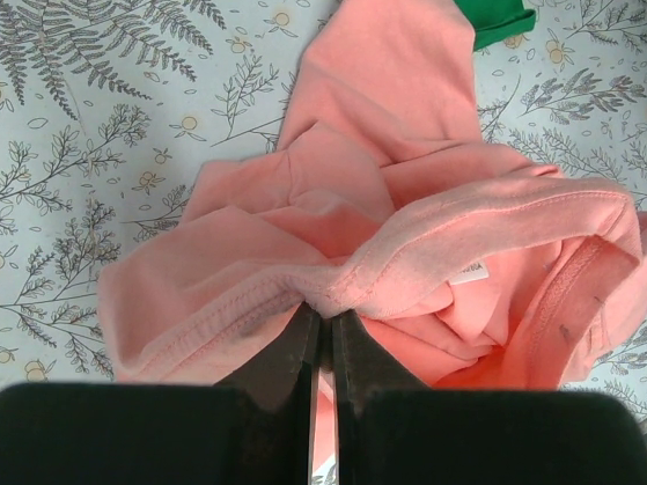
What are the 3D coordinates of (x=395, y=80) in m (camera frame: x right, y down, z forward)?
(0.046, -0.105, 0.291)

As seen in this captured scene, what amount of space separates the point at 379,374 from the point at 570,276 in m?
0.180

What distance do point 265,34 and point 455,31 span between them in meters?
0.119

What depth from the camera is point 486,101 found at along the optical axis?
1.037 ft

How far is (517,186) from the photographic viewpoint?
6.33 inches

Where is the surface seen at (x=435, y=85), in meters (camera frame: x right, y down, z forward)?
(0.074, -0.104, 0.295)

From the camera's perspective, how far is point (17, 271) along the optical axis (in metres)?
0.259

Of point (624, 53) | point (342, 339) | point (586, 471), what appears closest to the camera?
point (586, 471)

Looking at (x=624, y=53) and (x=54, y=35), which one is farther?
(x=624, y=53)

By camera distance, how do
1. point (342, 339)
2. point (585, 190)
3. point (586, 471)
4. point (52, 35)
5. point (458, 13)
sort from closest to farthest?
1. point (586, 471)
2. point (342, 339)
3. point (585, 190)
4. point (52, 35)
5. point (458, 13)

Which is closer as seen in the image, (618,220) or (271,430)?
(271,430)

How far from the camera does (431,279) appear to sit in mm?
140

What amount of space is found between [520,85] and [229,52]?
20.4 cm

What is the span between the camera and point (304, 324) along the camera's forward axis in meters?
0.115

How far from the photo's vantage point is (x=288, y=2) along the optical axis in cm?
28.6

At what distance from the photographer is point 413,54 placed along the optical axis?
287 millimetres

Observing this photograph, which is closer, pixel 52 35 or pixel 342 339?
pixel 342 339

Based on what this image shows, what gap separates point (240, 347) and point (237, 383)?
0.224 ft

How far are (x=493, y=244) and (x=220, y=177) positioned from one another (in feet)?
0.560

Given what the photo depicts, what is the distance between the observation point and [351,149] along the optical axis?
271mm

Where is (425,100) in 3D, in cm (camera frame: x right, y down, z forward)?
(6.8, -9.4, 29.8)

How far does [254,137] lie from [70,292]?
14.3cm

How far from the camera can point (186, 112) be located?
27.5cm
